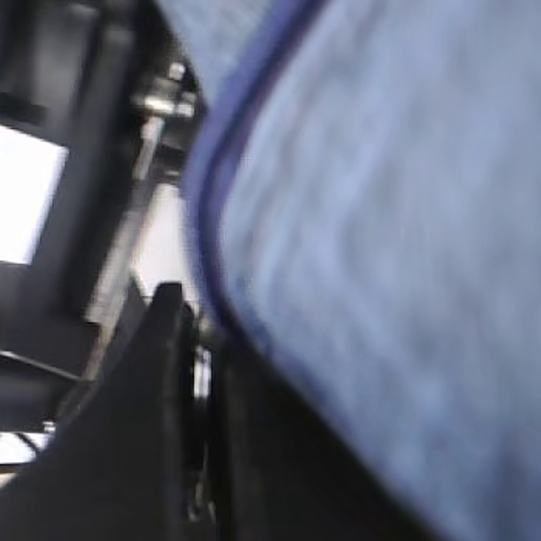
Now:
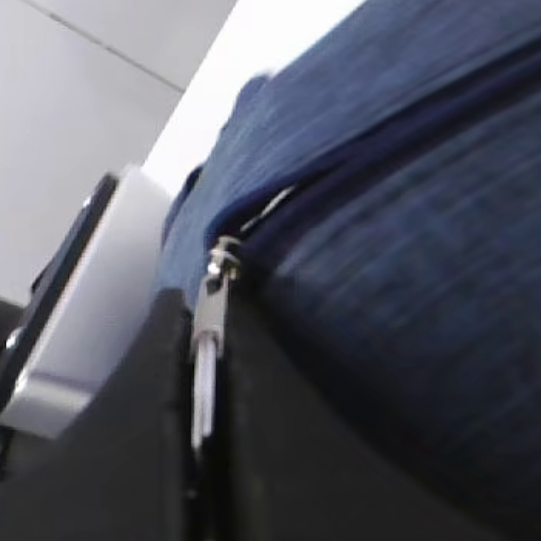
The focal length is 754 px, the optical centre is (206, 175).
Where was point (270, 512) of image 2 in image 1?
on the gripper
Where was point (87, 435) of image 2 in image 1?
on the gripper
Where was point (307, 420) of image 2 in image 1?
on the gripper
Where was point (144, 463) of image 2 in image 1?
on the gripper
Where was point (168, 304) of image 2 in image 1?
on the gripper
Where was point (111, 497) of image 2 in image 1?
on the gripper
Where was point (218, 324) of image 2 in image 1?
moved
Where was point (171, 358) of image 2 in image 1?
on the gripper
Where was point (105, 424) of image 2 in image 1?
on the gripper
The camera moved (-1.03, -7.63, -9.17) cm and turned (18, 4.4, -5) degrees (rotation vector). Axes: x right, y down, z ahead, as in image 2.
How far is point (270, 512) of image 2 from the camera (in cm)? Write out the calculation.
Same point in image 1: it moves with the camera, so can't triangulate
Depth by eye ≈ 6.3 cm
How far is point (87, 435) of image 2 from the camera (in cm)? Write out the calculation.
Same point in image 1: it moves with the camera, so can't triangulate
Depth by eye ≈ 7.7 cm
